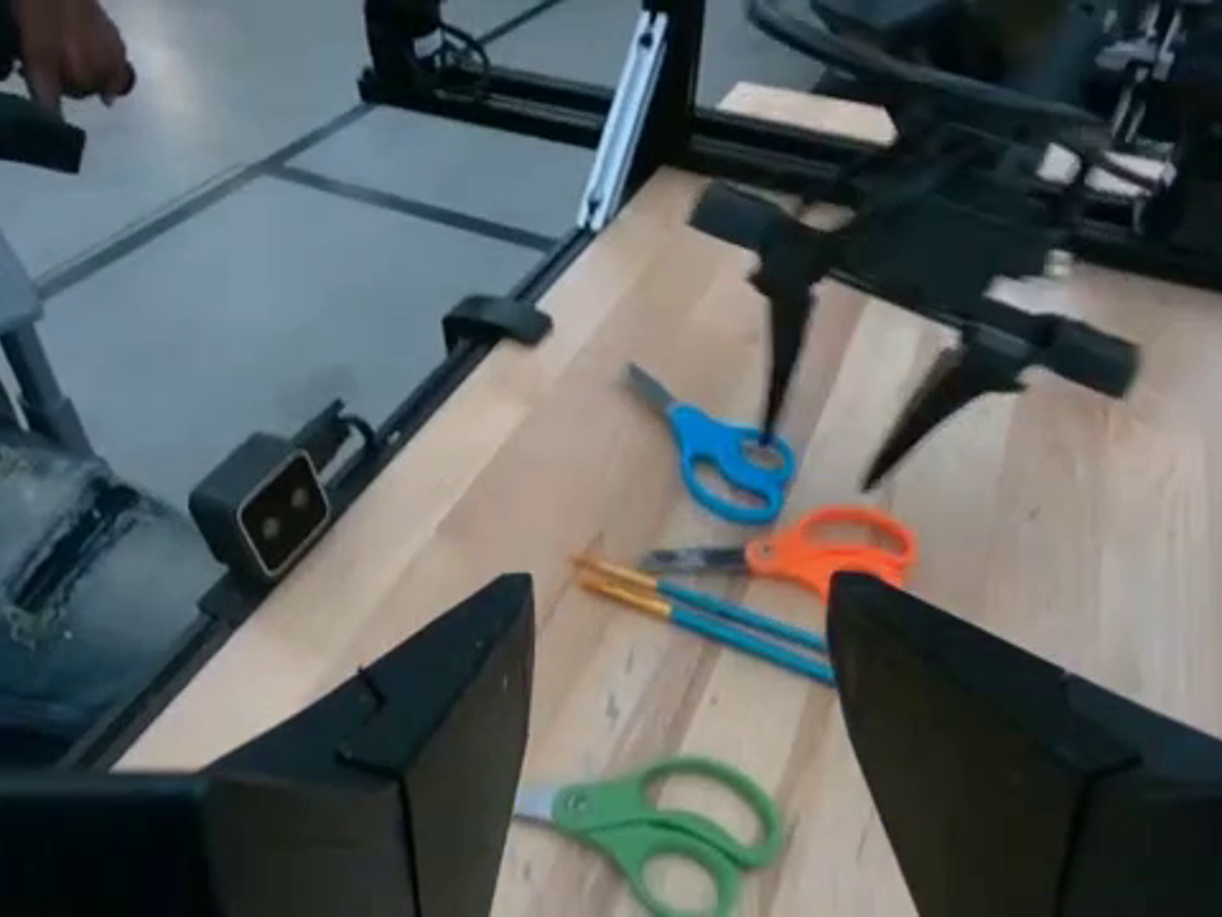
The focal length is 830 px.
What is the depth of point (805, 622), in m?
0.346
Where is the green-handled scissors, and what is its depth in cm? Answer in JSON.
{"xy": [604, 813], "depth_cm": 28.4}
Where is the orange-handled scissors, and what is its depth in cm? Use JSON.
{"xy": [803, 556], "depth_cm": 36.2}
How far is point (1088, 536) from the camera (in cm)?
38.1
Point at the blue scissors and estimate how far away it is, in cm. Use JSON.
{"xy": [716, 444], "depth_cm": 41.1}
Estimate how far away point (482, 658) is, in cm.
7.9
